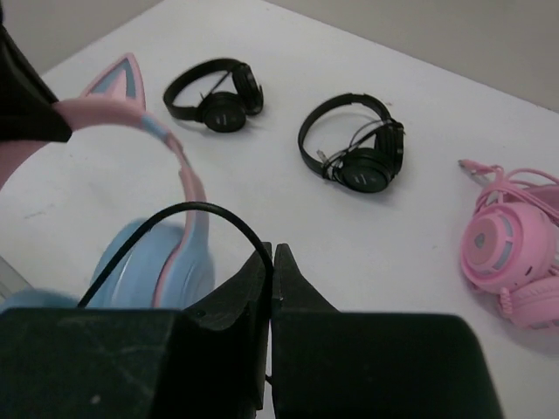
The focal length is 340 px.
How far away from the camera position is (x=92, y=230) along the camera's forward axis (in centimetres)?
46.4

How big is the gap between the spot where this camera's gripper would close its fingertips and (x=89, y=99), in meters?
0.199

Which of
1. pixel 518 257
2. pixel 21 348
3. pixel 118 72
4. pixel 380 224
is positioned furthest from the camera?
pixel 380 224

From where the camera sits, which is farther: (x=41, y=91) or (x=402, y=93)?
(x=402, y=93)

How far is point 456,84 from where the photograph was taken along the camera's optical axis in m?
0.606

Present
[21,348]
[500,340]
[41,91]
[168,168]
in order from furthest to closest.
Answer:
1. [168,168]
2. [500,340]
3. [41,91]
4. [21,348]

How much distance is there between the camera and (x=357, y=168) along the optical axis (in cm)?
44.8

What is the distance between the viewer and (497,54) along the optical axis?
21.95 inches

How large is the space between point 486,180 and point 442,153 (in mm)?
74

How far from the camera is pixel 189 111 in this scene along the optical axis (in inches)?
20.62

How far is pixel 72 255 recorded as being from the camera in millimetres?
445

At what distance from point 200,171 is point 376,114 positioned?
0.302m

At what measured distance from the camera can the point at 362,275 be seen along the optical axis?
426mm

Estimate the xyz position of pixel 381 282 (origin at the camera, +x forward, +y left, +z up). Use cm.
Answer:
(42.2, -11.6, -9.3)

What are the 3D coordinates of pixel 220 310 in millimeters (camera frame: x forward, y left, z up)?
(77, 15, -23)

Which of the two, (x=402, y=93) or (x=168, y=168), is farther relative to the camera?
(x=402, y=93)

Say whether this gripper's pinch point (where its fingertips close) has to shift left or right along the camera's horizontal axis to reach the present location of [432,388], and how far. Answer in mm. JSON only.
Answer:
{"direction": "right", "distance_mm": 18}

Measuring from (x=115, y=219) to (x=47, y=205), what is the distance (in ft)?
0.354

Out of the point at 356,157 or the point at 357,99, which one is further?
the point at 357,99

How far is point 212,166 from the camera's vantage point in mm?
519

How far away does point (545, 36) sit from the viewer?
0.502 m

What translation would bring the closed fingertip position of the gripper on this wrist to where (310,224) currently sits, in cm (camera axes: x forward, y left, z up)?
(31.5, -3.7, -0.5)

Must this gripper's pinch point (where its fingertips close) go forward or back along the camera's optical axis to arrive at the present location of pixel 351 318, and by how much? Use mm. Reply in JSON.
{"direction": "back", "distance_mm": 116}

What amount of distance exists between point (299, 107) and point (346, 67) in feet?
0.451

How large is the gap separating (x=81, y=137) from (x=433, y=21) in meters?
0.619

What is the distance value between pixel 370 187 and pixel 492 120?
0.270 meters

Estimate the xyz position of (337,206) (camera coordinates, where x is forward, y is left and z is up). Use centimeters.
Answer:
(47.9, -7.0, 0.1)
